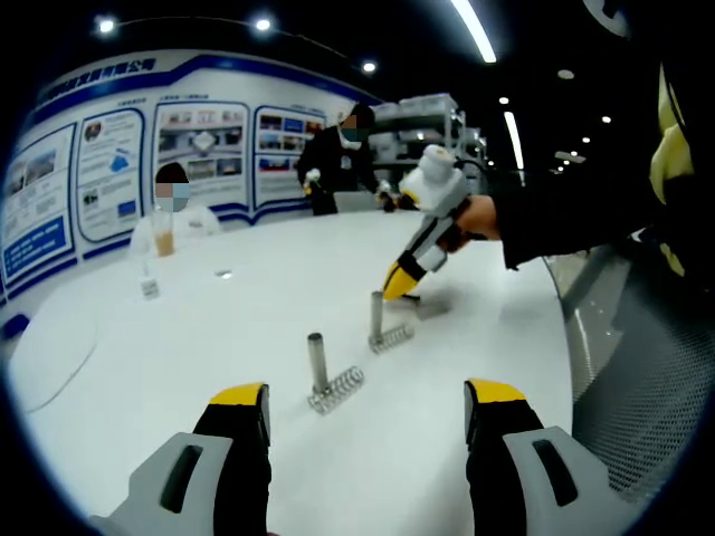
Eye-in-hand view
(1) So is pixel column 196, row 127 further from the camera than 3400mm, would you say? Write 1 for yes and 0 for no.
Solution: 0
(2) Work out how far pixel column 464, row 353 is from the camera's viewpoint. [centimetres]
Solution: The z-distance from the camera to pixel column 464, row 353 is 22.8cm.
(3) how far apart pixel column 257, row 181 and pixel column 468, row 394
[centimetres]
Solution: The distance separating pixel column 257, row 181 and pixel column 468, row 394 is roughly 245.4cm.
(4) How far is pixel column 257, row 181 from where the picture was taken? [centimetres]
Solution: Looking through the camera, pixel column 257, row 181 is about 206.3cm away.
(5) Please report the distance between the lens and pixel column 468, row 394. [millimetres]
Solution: From the lens, pixel column 468, row 394 is about 93mm away.
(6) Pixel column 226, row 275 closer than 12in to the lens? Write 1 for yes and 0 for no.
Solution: 0
